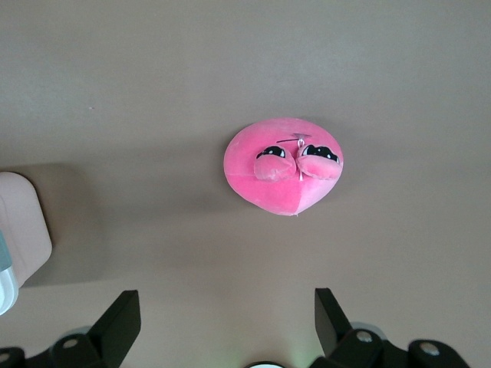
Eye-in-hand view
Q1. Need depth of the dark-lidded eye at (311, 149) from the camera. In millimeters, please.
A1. about 377 millimeters

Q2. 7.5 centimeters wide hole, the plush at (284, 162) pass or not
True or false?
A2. false

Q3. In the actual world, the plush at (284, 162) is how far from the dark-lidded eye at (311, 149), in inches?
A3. about 1.8 inches

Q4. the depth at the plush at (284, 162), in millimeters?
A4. about 355 millimeters

